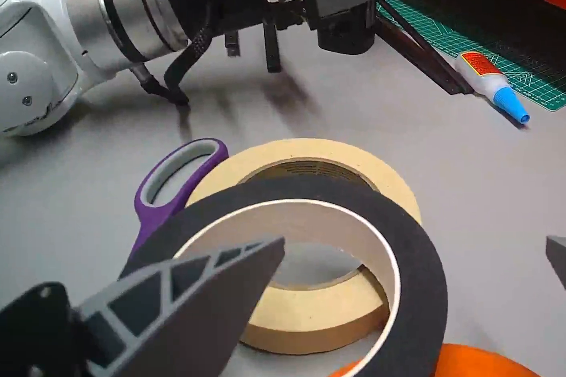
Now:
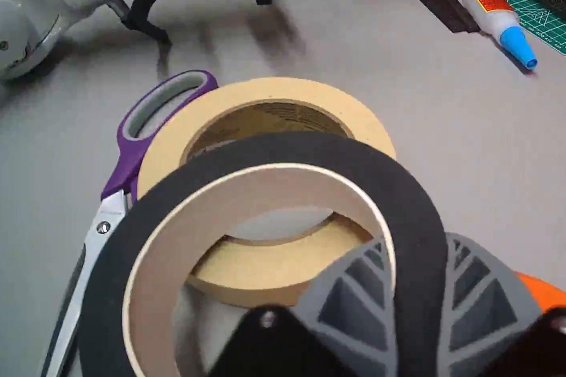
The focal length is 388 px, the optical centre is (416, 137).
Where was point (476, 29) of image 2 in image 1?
[471, 91]
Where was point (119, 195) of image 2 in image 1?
hidden
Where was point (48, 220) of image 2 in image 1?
[80, 271]
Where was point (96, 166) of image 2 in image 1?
[127, 220]
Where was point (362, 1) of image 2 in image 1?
[364, 68]
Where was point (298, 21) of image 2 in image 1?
[310, 87]
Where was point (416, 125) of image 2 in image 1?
[429, 175]
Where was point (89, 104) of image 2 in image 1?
[113, 161]
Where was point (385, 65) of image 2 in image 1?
[393, 124]
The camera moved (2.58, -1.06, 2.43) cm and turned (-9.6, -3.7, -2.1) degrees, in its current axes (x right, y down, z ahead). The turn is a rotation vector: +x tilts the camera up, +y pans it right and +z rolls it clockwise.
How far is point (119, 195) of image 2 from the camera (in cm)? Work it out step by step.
Same point in image 1: hidden, so can't triangulate
Estimated depth: about 17.7 cm
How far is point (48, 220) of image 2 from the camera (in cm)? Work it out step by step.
Same point in image 1: (80, 271)
Lens distortion: too large to triangulate
Estimated depth: about 17.2 cm
